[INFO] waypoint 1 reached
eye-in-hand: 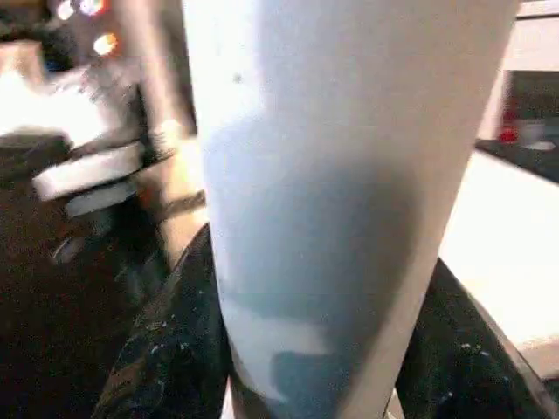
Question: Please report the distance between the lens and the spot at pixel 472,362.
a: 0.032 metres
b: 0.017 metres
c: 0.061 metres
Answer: c

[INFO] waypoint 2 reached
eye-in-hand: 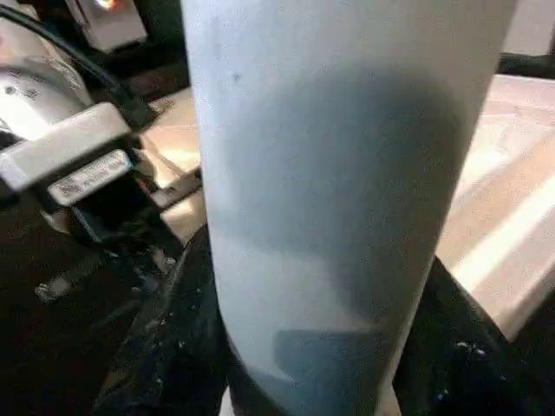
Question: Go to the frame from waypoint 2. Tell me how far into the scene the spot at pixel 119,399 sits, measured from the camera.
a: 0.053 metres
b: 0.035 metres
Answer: a

